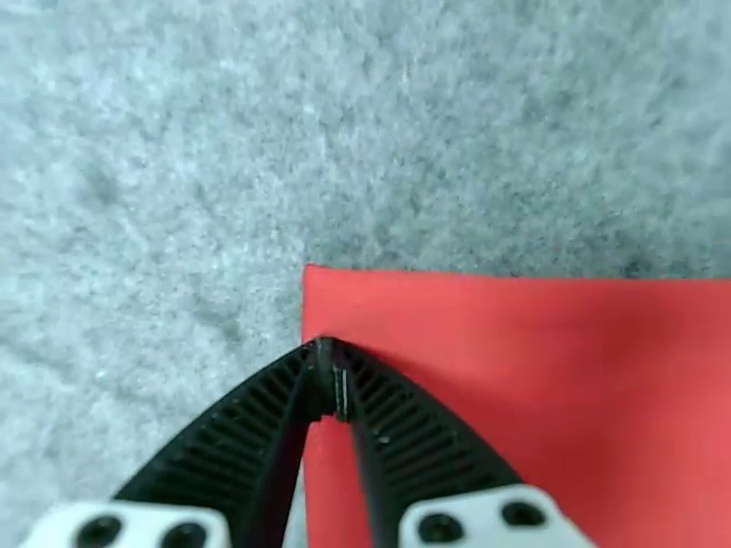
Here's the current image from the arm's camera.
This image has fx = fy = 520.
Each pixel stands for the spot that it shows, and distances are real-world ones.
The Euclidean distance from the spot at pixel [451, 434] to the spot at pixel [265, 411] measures 35 millimeters.
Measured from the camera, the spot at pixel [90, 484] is 161 millimeters away.
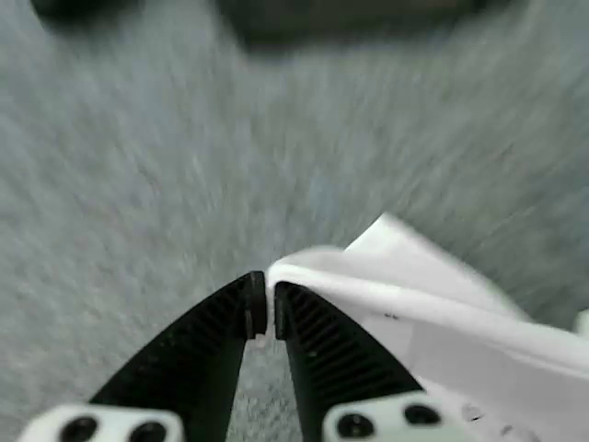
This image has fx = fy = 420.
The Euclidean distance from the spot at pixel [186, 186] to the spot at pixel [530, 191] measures 187 millimeters.
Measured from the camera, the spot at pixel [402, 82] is 227 millimeters away.
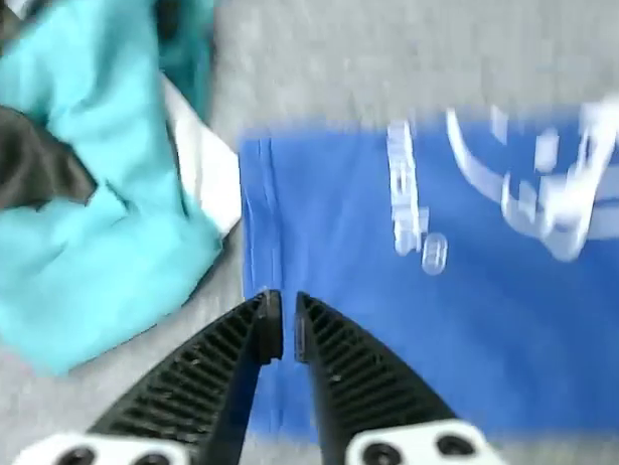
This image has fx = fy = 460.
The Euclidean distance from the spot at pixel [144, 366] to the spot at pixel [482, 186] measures 204 millimeters.
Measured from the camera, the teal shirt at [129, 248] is 230 millimeters away.
